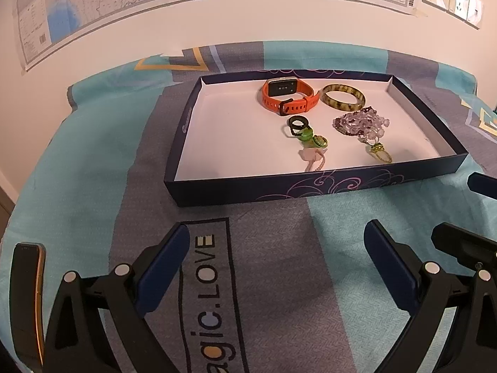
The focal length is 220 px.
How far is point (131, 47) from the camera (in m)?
0.299
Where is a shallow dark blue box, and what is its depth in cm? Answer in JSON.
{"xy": [216, 191], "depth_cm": 15.2}
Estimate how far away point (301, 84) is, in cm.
27.6
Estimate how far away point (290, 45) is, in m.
0.344
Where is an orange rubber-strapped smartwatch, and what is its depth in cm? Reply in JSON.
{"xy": [281, 86], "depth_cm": 27.3}
